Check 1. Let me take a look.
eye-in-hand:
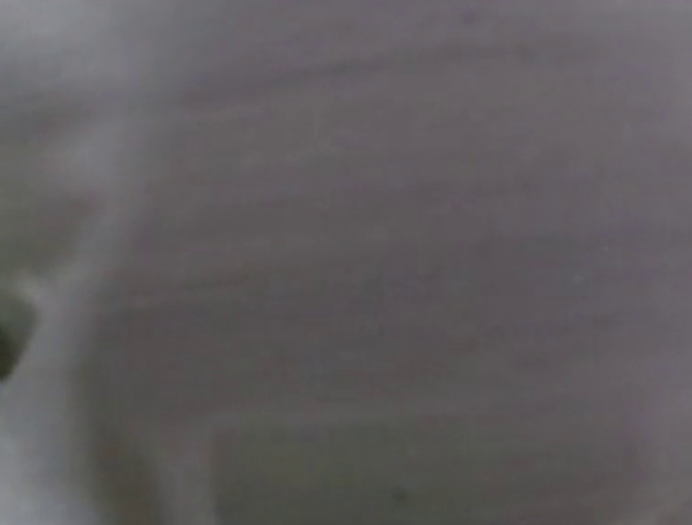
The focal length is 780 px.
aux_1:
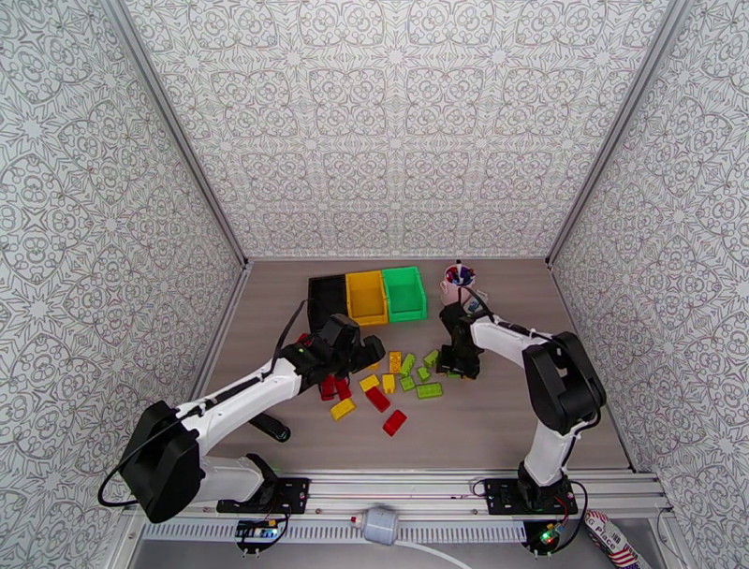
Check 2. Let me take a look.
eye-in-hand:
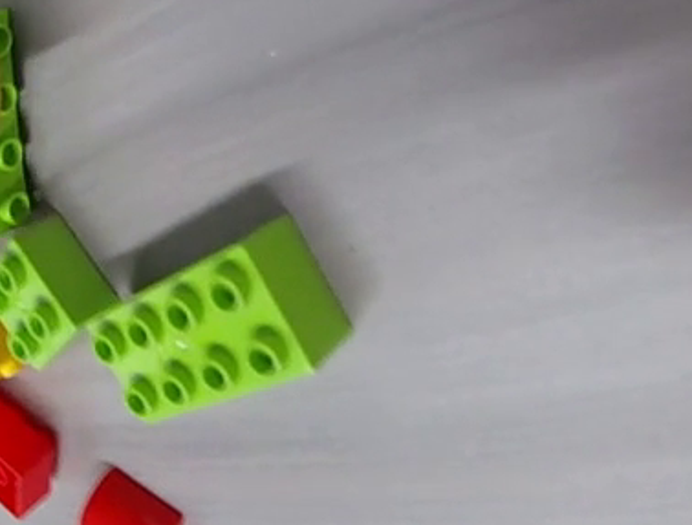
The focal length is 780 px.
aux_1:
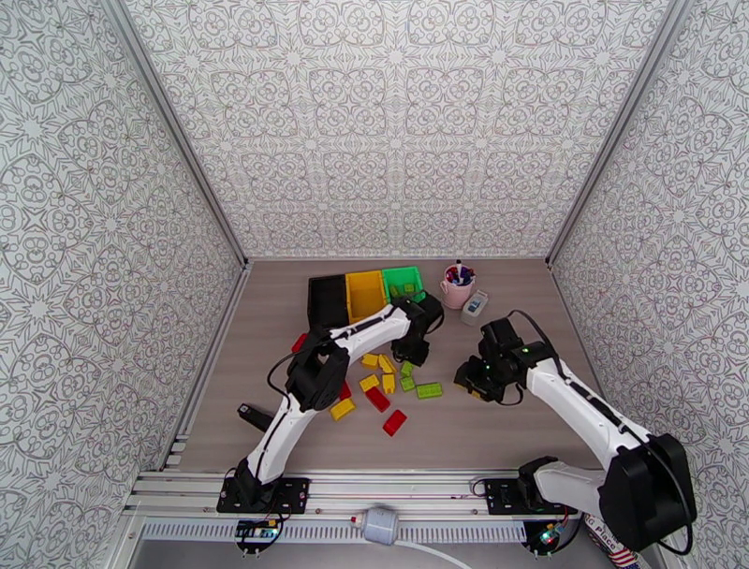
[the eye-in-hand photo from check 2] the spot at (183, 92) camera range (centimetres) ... 17.4
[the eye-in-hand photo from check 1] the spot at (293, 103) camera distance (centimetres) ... 6.2
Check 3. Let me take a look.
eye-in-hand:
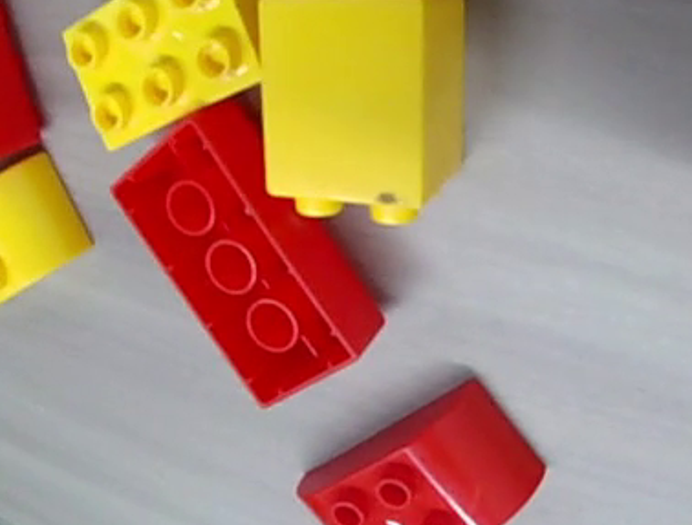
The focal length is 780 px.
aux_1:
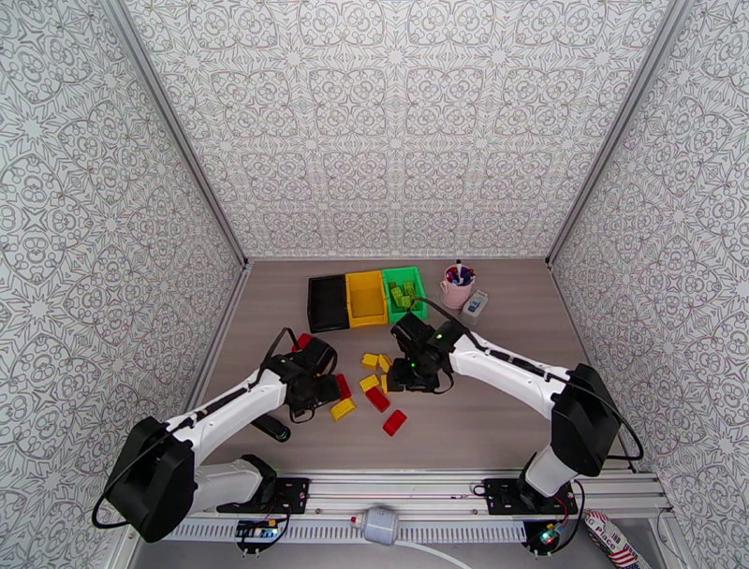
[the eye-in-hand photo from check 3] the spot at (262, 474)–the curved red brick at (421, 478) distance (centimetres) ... 6.4
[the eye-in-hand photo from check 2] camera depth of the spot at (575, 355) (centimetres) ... 15.4
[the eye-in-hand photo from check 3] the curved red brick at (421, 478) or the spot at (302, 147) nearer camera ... spot at (302, 147)
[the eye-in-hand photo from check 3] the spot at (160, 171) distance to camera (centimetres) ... 16.9
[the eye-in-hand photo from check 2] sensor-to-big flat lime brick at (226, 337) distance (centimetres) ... 17.1
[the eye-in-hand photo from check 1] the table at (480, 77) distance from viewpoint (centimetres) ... 5.9
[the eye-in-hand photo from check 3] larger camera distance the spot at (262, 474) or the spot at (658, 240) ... spot at (262, 474)
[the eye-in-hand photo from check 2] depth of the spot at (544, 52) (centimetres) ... 13.2
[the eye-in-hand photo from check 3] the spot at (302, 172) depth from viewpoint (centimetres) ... 14.5
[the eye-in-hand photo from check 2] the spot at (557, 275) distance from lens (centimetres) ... 14.9
